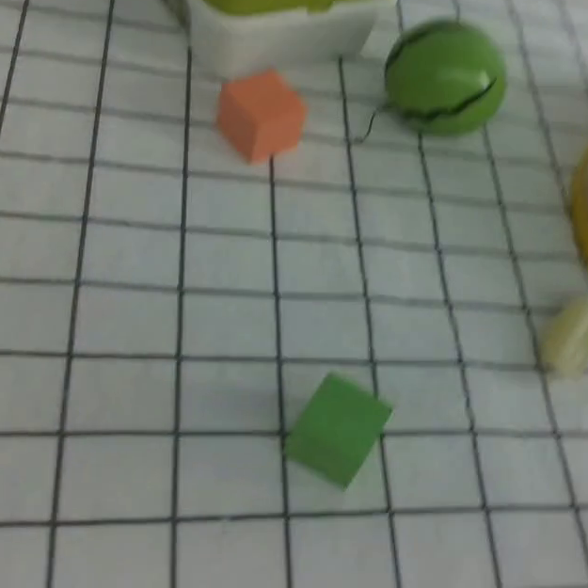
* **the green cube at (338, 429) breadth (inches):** 1.2
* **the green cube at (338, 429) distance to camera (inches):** 13.5
